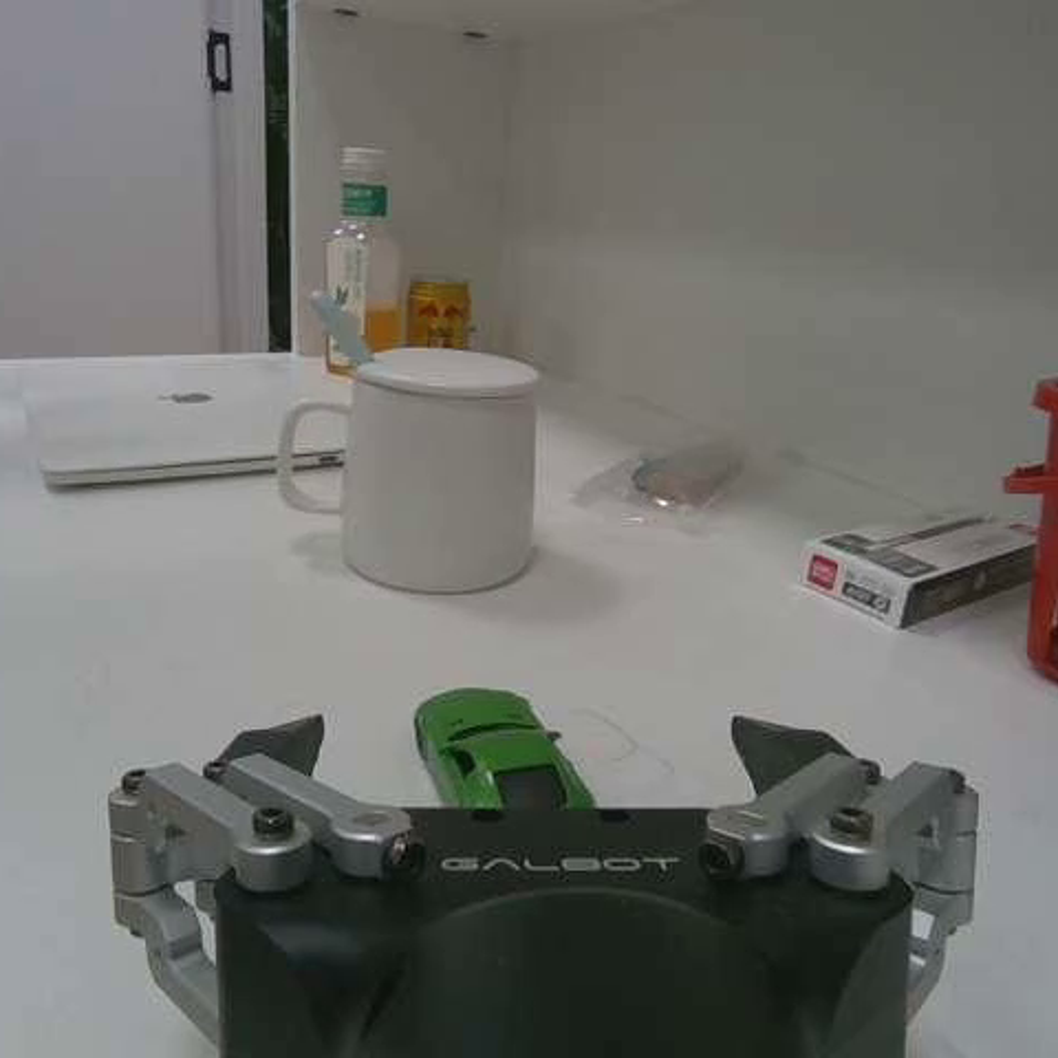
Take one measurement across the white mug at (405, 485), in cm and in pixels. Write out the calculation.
Physical size ≈ 10.9 cm
Opposite edges: (403, 587), (409, 349)
Size in the image = sqrt((409 - 403)^2 + (587 - 349)^2) = 238 px
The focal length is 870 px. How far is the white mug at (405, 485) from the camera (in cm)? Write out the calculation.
Distance from the camera = focal length * physical size / size in the image = 870 * 10.9 / 238 = 39.8 cm
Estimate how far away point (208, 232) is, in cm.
227.9
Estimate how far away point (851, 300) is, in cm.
58.8
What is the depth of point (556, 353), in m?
0.912
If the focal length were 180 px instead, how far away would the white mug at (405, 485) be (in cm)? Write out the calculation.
Distance from the camera = focal length * physical size / size in the image = 180 * 10.9 / 238 = 8.2 cm
